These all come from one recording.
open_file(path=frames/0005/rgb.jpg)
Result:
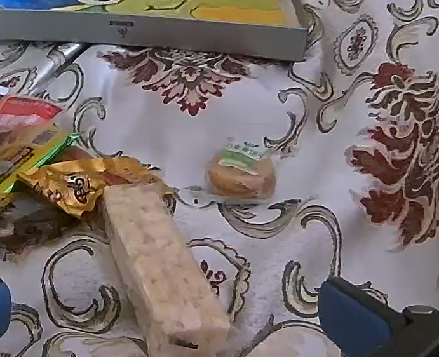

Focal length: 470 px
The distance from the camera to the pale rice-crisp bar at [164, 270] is 24 cm.
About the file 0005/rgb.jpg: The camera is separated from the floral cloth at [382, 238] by 30 cm.
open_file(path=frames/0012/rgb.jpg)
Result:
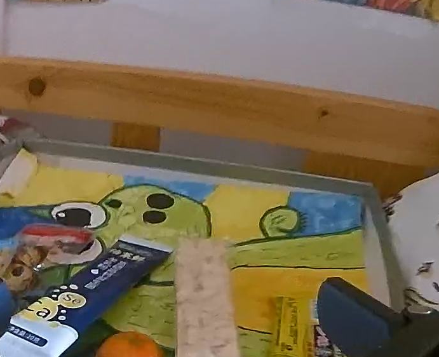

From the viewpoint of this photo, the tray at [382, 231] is 36 cm away.
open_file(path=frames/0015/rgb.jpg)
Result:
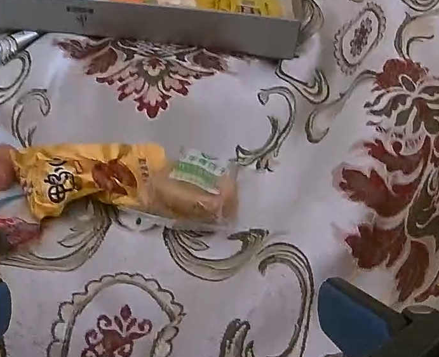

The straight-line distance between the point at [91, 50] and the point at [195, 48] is 9 cm.
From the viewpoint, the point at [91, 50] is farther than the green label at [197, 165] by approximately 10 cm.
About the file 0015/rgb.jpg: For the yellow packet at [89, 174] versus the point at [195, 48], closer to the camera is the yellow packet at [89, 174].
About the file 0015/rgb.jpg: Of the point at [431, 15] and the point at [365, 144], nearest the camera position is the point at [365, 144].
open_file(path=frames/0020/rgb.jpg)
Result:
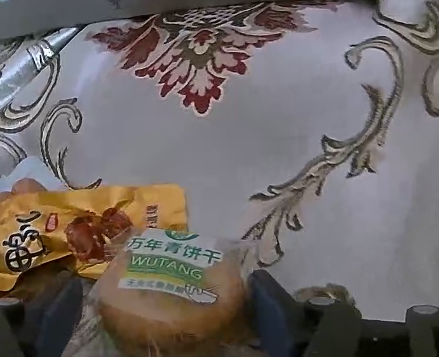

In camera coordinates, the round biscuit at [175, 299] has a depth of 13 cm.
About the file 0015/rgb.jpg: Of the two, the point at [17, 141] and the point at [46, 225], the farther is the point at [17, 141].
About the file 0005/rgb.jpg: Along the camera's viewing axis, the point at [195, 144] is 40 cm out.
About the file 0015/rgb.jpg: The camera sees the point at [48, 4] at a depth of 36 cm.
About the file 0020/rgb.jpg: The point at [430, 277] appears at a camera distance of 12 cm.
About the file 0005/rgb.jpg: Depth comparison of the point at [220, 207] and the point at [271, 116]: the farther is the point at [271, 116].
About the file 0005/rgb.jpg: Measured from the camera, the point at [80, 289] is 25 cm away.
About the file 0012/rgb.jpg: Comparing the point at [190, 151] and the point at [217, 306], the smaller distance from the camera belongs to the point at [217, 306].
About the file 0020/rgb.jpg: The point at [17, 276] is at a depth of 17 cm.
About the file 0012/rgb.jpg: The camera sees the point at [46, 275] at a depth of 31 cm.
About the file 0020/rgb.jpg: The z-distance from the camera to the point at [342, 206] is 19 cm.
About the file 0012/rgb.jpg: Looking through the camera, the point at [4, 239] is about 36 cm away.
